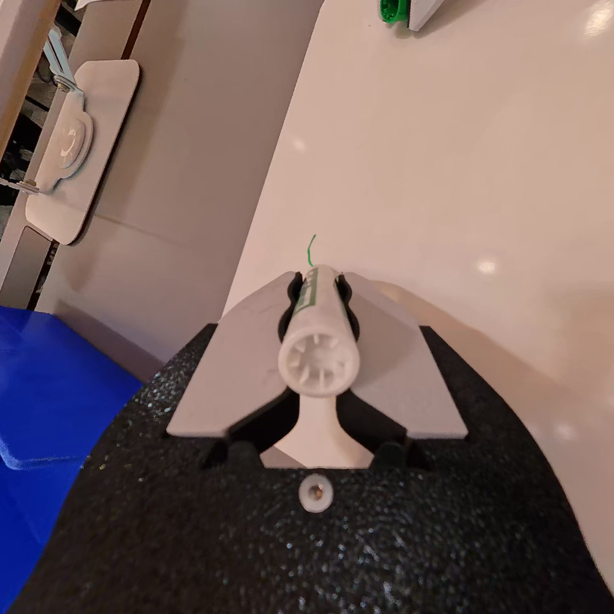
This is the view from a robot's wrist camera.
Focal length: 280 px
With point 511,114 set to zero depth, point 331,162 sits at 1.9 in.
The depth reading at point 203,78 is 10.4 in.
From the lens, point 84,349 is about 10.7 in away.
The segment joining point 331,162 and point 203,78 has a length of 7.3 in.
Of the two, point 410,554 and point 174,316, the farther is point 174,316.
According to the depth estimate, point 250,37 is 9.5 in from the camera.
